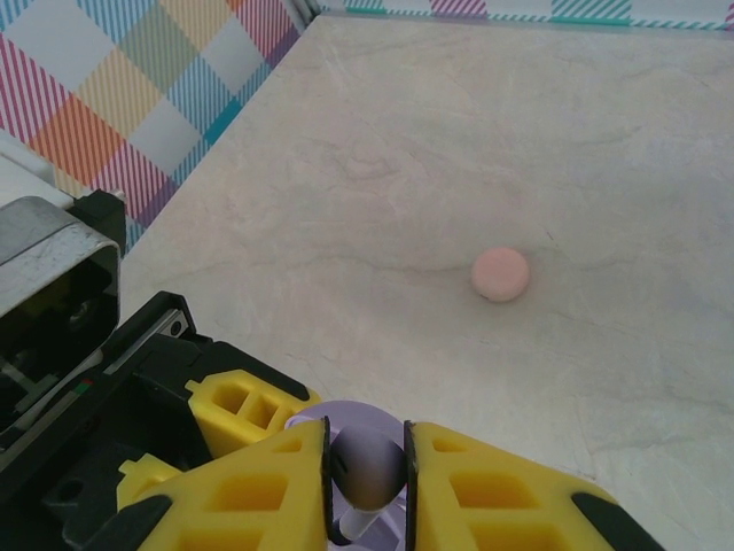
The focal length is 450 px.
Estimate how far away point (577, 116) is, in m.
0.454
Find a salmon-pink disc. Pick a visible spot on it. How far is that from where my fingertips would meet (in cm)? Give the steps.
Where the fingertips would meet: pixel (368, 447), depth ≈ 9.3 cm
Salmon-pink disc: pixel (500, 272), depth ≈ 39.4 cm
Ahead = object depth − fingertip depth = 39.4 − 9.3 = 30.1 cm
Right of the fingertips ≈ 12.0 cm
Down from the fingertips ≈ -3.9 cm
Total distance = √(ahead² + right² + down²) = √(30.1² + 12.0² + (-3.9)²) = 32.6 cm
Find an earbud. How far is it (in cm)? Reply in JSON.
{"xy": [368, 462], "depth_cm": 8.4}
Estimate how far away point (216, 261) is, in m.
0.565
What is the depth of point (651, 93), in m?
0.434
